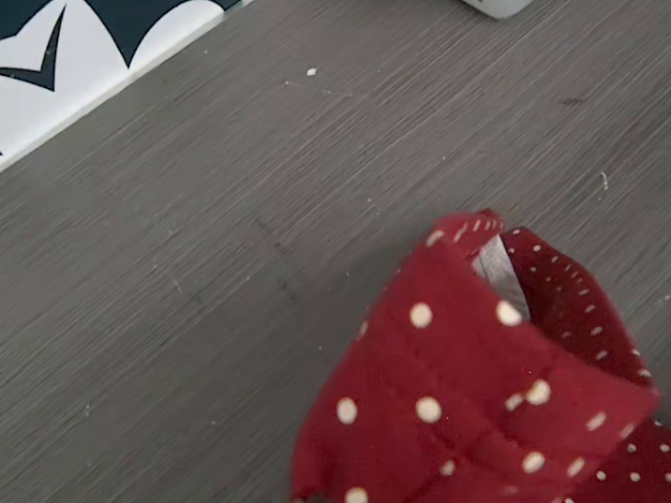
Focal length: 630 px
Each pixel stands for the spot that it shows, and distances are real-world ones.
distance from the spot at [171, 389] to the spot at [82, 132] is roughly 0.224 m
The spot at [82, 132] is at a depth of 0.469 m.
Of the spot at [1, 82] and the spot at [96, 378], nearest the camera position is the spot at [96, 378].
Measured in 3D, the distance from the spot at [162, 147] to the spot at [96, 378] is 0.164 m.
